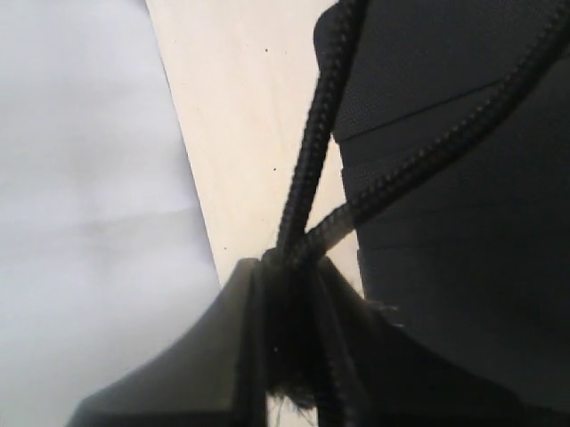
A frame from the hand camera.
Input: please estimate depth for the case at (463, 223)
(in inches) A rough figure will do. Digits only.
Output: 6
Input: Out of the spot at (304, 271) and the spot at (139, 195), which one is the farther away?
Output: spot at (139, 195)
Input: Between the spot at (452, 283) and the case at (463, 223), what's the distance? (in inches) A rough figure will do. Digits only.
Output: 1
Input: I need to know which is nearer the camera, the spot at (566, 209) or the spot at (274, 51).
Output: spot at (566, 209)
